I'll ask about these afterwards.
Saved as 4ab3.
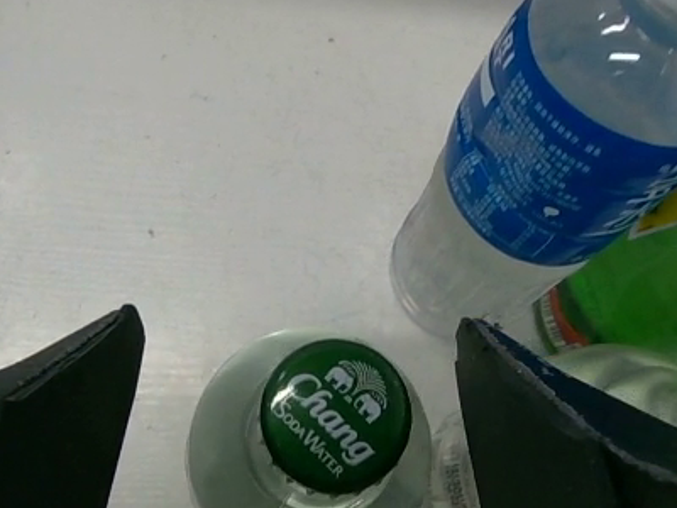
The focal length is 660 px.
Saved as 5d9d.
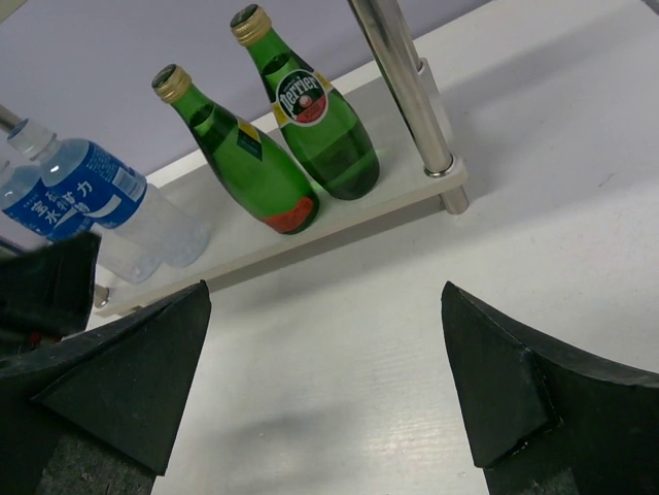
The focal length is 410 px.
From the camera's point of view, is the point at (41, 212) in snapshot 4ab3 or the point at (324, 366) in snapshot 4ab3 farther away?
The point at (41, 212) in snapshot 4ab3 is further away.
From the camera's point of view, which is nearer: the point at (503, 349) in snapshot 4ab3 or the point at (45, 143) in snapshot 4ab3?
It looks like the point at (503, 349) in snapshot 4ab3 is nearer.
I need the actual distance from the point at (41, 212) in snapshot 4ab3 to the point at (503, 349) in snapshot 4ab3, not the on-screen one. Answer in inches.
I get 9.7 inches.
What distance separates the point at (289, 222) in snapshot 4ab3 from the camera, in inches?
Roughly 12.3 inches.
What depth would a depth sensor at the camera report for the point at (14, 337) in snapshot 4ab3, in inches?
I'd say 10.9 inches.
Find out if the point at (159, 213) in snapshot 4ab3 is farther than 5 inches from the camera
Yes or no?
Yes
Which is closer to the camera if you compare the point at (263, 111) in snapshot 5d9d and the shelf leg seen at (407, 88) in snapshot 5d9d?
Should be the shelf leg seen at (407, 88) in snapshot 5d9d.
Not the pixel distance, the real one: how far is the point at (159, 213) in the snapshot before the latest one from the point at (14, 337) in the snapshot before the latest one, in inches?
Around 3.2 inches.
